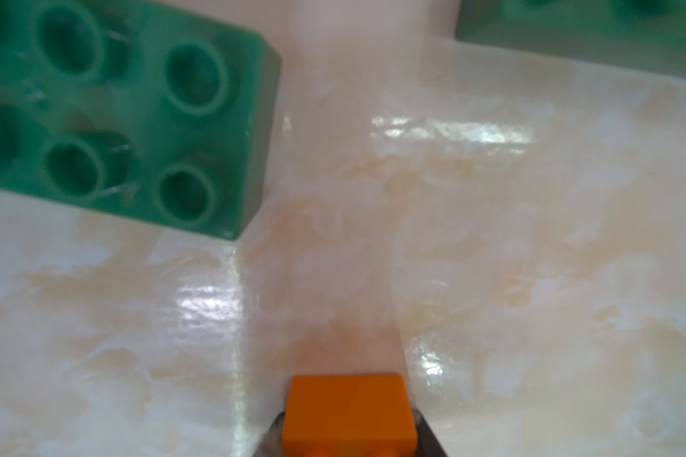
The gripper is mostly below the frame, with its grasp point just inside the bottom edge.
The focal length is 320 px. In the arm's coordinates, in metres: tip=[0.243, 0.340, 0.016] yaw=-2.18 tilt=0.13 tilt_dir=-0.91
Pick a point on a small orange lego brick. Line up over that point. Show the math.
Small orange lego brick: at (350, 407)
Spot straight below the gripper: (344, 434)
Offset right in the image ≈ 0.001 m
Offset up in the image ≈ 0.016 m
Image right, in the arm's axes = (cos(yaw), sin(yaw)) = (cos(-2.18), sin(-2.18)) = (-0.572, -0.820)
Image up, in the arm's axes = (-sin(yaw), cos(yaw)) = (0.820, -0.572)
Move = offset right × image right + offset up × image up = 0.001 × (-0.572, -0.820) + 0.016 × (0.820, -0.572) = (0.013, -0.010) m
New position = tip + move = (0.243, 0.340) + (0.013, -0.010) = (0.256, 0.330) m
Length of the move = √(0.013² + (-0.010)²) = 0.016 m
Already lined up (within 0.02 m)? 0.016 < 0.02, so yes
